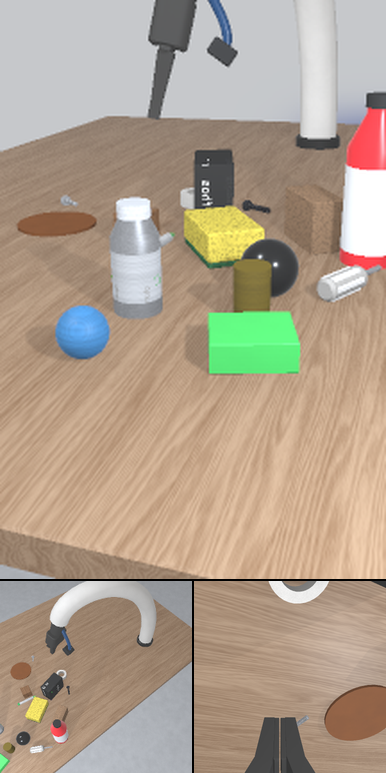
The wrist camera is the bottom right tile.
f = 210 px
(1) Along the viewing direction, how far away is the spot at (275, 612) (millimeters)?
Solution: About 195 millimeters.
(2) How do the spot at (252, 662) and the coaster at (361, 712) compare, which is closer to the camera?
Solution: The nearer one is the spot at (252, 662).
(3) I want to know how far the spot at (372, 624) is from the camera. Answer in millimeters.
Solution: Approximately 216 millimeters.
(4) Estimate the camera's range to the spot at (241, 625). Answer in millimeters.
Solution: The camera is 197 millimeters from the spot at (241, 625).
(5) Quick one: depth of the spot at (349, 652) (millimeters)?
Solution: Roughly 232 millimeters from the viewpoint.
